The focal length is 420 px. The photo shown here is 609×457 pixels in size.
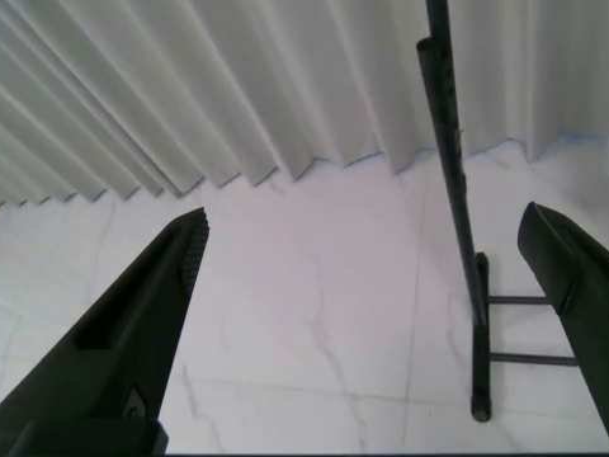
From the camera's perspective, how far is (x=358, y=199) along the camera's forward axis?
4.598 ft

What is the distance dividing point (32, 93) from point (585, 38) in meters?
1.76

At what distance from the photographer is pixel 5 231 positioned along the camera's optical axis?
214.1 centimetres

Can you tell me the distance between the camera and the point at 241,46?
1210 mm

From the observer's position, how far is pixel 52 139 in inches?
66.24

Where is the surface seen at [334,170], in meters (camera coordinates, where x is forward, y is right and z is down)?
(1.535, 0.117, -0.216)

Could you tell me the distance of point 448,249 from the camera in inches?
45.22

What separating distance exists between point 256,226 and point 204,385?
0.57m

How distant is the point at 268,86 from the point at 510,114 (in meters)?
0.75

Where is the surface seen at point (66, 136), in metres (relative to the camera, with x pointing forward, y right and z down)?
(1.677, -0.935, -0.365)

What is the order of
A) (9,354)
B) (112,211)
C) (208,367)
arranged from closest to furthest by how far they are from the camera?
(208,367)
(9,354)
(112,211)

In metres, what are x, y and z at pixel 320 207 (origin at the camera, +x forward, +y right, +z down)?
(1.447, 0.061, -0.074)

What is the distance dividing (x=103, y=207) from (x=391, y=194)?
4.437 ft

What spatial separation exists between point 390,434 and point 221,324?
611 millimetres

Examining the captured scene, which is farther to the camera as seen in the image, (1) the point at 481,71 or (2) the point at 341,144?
(2) the point at 341,144

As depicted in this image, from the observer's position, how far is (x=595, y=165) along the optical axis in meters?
1.11

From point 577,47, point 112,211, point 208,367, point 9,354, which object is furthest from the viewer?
point 112,211

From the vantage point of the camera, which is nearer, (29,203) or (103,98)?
(103,98)

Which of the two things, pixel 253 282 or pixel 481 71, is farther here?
pixel 253 282

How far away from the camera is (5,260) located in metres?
1.97

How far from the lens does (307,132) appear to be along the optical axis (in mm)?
1461

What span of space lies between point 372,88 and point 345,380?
813 mm

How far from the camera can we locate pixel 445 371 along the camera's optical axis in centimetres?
95.7
